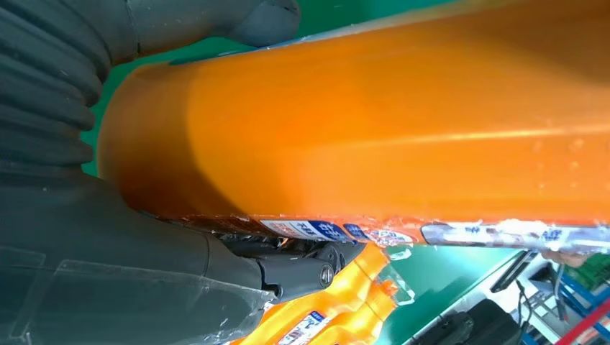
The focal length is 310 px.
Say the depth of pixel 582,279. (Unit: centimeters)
206.1cm

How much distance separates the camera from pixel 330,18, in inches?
8.4in

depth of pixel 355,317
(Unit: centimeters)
38.9cm

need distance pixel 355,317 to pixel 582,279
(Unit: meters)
2.514m

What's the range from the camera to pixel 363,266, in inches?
12.4in

